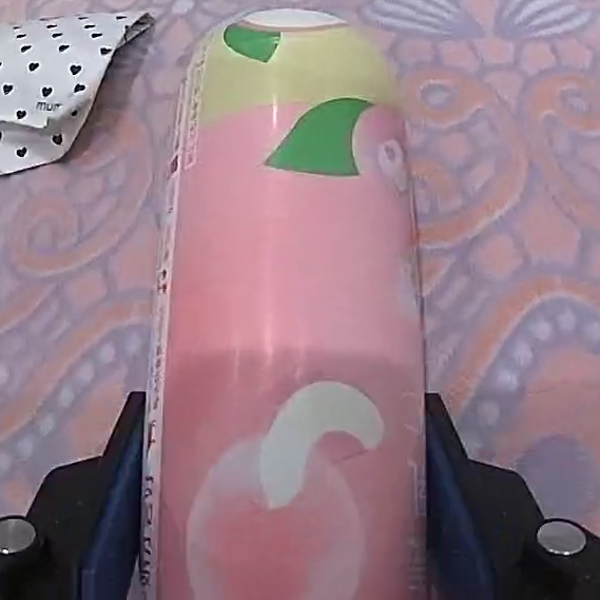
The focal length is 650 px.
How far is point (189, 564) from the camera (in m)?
0.084
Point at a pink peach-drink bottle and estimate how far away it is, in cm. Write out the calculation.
Position in the image: (293, 257)
Edge pixels: (142, 476), (424, 475)
Apparent span = √((424 − 142)² + (476 − 475)²) = 282 px
Physical span ≈ 4.3 cm
Depth = focal length × physical span / apparent span = 650 × 4.3 / 282 = 9.9 cm
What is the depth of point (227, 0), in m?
0.211
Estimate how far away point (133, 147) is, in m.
0.181
